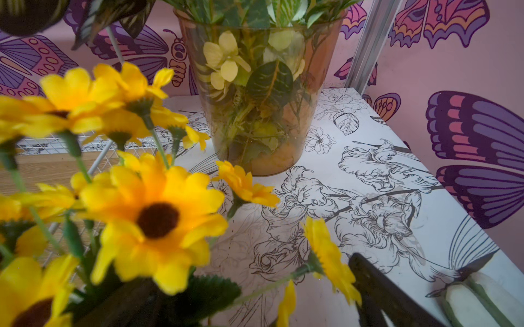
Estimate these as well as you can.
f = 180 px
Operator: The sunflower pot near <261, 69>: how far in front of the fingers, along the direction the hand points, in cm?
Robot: The sunflower pot near <261, 69> is 10.5 cm ahead.
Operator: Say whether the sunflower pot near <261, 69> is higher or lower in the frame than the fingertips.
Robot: In the frame, the sunflower pot near <261, 69> appears higher than the fingertips.
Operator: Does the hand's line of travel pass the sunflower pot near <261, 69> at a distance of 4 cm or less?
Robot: Nope.
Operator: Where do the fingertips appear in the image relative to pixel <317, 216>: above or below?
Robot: The fingertips appear below pixel <317, 216> in the image.
